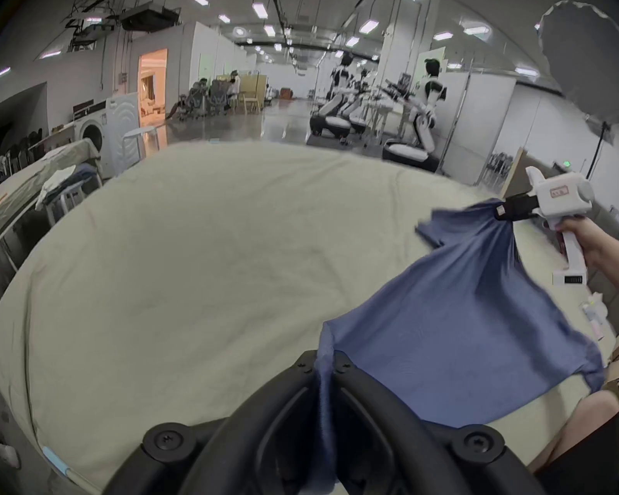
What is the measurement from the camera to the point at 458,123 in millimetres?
2557

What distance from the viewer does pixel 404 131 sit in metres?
4.23

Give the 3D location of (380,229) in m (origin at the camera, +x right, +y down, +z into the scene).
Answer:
(0.153, -0.041, 0.459)

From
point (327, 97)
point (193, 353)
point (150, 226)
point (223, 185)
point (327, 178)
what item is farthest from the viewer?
point (327, 97)

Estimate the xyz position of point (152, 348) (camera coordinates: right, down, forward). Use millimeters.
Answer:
(-188, 115, 199)

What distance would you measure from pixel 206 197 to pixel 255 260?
0.26m

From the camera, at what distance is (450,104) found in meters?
2.64

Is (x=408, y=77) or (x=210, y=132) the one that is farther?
(x=408, y=77)

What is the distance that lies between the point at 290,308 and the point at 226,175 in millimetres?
490

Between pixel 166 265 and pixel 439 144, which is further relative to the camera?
pixel 439 144

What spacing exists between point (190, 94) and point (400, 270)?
6.43m

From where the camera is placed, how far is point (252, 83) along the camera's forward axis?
5.96 m

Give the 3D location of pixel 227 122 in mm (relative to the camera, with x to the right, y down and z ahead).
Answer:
(-1971, -2932, 4440)

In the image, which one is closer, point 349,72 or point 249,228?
point 249,228

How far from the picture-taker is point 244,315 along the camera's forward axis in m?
0.26

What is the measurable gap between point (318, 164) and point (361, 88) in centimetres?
354.4

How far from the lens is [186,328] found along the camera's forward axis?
22.9cm

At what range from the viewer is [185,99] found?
4383 millimetres

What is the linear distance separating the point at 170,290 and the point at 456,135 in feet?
12.73

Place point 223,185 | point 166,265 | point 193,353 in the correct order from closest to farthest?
point 193,353, point 166,265, point 223,185

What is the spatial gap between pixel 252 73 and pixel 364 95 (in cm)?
444.7

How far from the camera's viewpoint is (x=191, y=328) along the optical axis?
232 mm

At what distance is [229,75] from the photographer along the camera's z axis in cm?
527.9
